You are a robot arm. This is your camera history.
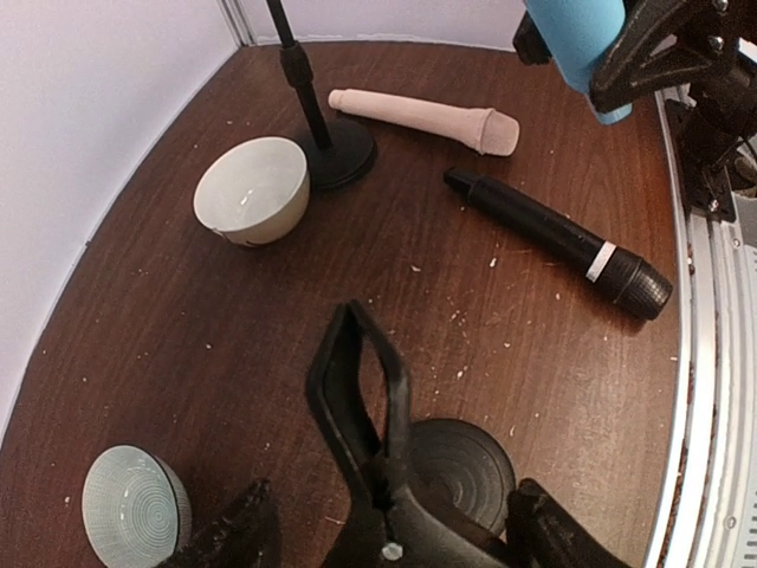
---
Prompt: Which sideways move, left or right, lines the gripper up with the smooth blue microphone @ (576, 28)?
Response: Right.

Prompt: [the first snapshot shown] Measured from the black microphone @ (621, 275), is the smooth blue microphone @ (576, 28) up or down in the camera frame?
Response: Up.

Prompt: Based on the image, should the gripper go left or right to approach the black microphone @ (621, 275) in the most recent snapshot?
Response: Right.

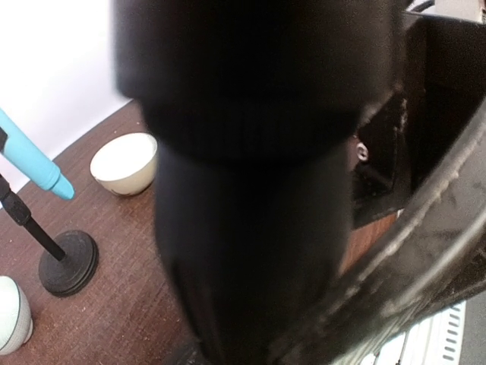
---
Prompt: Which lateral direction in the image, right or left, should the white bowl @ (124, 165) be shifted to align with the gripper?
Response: Right.

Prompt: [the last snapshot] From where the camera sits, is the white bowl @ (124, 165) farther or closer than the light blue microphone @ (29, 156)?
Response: Farther.

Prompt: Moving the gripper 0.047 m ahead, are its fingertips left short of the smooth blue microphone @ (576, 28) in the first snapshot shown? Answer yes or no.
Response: Yes.

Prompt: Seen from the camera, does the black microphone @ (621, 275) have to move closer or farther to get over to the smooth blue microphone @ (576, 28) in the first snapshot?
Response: Closer.

